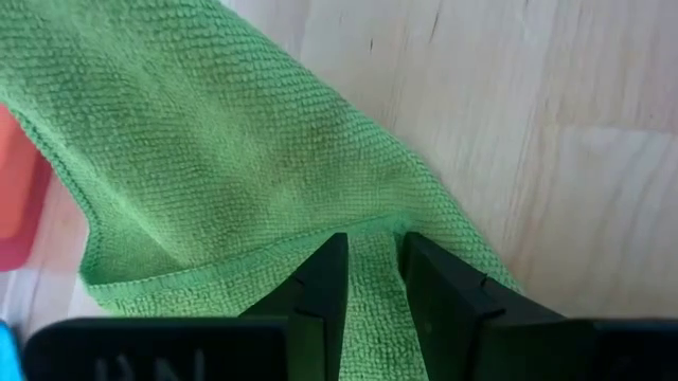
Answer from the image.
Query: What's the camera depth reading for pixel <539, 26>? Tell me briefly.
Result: Approximately 10.3 cm.
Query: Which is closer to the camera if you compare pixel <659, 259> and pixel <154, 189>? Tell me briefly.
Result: I'd say pixel <659, 259>.
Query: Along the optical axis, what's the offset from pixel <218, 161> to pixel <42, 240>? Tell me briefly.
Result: 12.1 cm farther.
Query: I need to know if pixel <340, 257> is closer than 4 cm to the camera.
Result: no
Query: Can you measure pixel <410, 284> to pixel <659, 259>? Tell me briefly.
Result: Roughly 6.1 cm.
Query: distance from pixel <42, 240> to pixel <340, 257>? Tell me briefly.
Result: Somewhere around 25.7 cm.
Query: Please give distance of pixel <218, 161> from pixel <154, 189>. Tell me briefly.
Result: That's roughly 2.3 cm.
